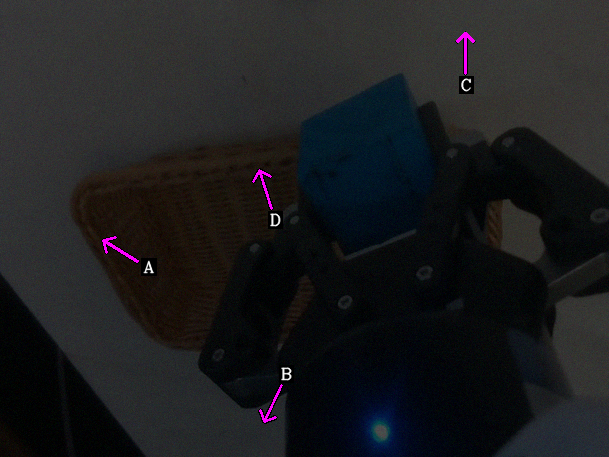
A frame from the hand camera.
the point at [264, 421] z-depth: 0.679 meters
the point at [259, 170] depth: 0.389 meters
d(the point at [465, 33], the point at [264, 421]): 0.484 meters
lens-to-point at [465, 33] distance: 0.389 meters
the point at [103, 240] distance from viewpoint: 0.438 meters
